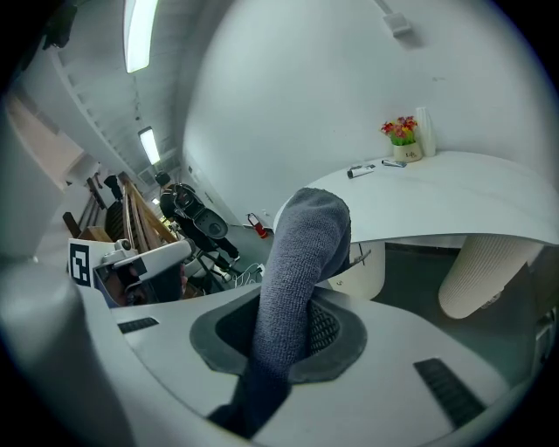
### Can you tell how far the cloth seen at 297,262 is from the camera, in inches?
The cloth seen at 297,262 sits about 3.1 inches away.

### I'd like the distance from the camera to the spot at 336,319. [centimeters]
The depth is 5.4 centimeters.

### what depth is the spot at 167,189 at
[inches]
Close to 44.1 inches.

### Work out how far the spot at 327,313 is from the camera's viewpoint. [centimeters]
That's 6.2 centimeters.

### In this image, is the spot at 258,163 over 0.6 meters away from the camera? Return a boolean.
True

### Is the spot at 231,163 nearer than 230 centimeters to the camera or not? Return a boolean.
True

